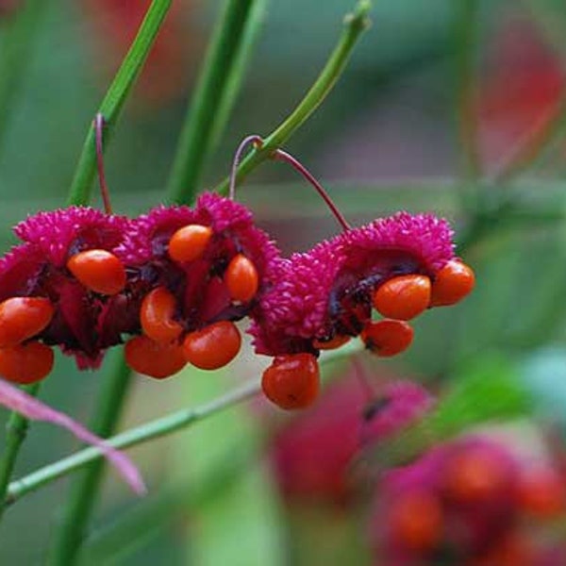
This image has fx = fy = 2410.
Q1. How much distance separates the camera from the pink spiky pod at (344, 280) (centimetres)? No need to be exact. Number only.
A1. 22

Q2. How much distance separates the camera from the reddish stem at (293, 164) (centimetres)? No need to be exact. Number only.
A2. 22

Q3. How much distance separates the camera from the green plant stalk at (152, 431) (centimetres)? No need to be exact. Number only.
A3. 25

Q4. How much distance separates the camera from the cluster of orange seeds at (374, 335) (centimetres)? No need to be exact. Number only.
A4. 22

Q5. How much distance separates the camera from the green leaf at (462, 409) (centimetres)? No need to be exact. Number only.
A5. 31

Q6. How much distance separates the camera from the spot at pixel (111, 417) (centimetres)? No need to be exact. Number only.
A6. 26

